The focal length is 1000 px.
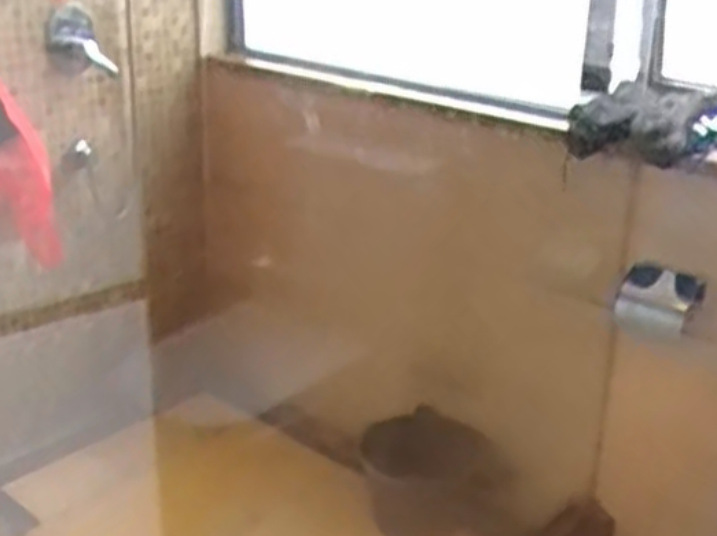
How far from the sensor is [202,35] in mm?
1657

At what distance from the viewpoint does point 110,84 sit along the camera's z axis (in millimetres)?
1586

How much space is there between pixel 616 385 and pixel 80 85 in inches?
37.20

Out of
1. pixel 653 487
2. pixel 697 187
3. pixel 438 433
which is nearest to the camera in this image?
pixel 697 187

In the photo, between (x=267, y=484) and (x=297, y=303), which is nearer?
(x=267, y=484)

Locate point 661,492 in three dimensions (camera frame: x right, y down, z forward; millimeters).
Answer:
(446, 330, 1488)

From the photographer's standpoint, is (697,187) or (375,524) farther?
(375,524)

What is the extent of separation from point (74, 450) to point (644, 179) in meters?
1.097

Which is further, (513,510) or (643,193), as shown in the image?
(513,510)

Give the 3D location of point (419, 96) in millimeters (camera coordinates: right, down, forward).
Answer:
(102, -286, 1657)

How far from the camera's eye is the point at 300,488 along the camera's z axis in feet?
5.305

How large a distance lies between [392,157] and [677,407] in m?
0.622

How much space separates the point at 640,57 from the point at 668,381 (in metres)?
0.472

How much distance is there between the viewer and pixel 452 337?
1888 millimetres

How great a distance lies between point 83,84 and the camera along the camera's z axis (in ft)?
5.134

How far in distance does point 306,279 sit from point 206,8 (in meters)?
0.511

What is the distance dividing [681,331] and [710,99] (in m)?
0.318

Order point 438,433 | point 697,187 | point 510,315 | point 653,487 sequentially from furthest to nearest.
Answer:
point 510,315
point 438,433
point 653,487
point 697,187

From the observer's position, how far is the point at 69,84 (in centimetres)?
155.2

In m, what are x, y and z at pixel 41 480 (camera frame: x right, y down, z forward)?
(-0.565, 0.379, 1.779)

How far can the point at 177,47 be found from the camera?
1.651 meters

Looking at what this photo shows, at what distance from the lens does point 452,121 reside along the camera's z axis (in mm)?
1675

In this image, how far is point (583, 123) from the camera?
1362mm
